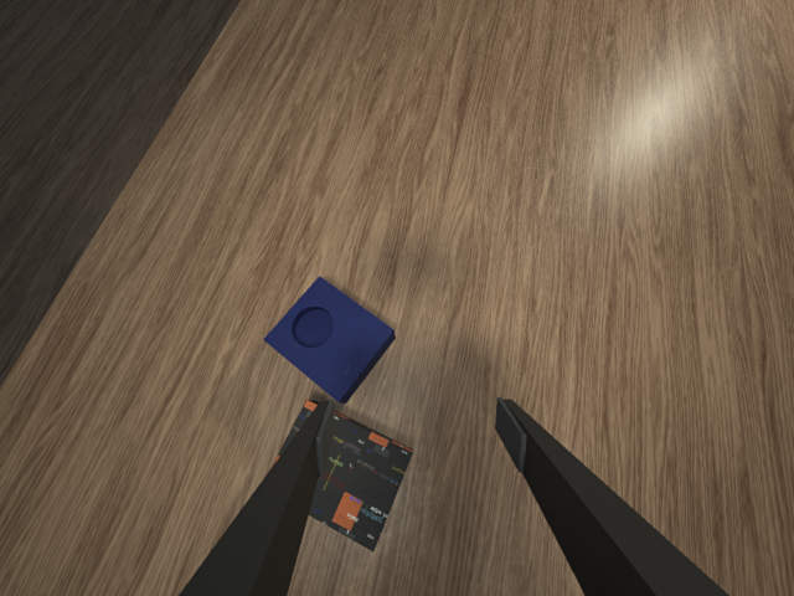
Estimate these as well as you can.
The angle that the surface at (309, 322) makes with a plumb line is 89°.
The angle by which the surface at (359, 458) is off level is 0°.
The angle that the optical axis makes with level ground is 70°.
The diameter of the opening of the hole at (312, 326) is 35 millimeters.
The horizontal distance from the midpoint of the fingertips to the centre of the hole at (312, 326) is 105 millimeters.
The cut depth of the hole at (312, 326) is 10 millimeters.
